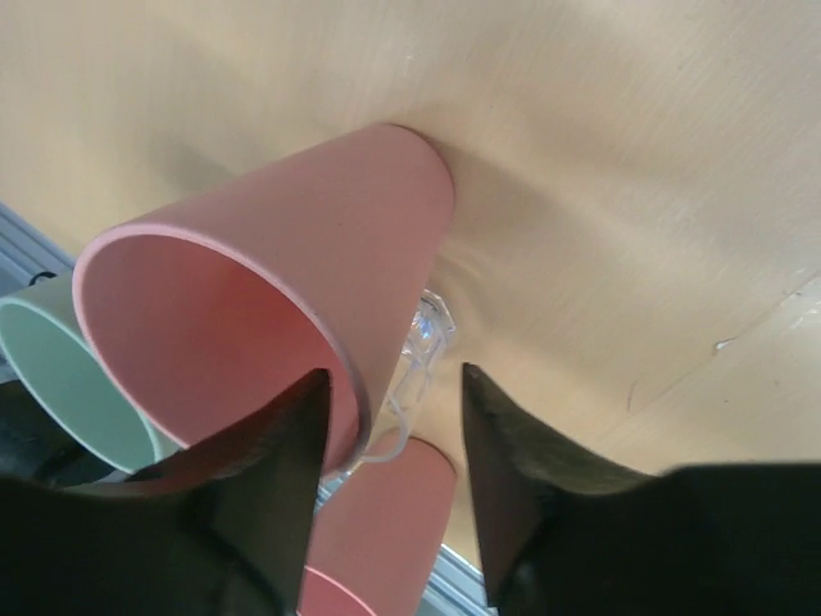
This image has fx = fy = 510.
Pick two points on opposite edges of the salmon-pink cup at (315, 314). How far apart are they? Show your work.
Real span ≈ 10.2 cm
Opposite edges: (121, 392), (430, 268)
Span in the image = √((430 − 121)² + (392 − 268)²) = 333 px
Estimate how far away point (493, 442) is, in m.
0.093
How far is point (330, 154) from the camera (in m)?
0.156
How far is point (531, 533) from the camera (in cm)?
6.4
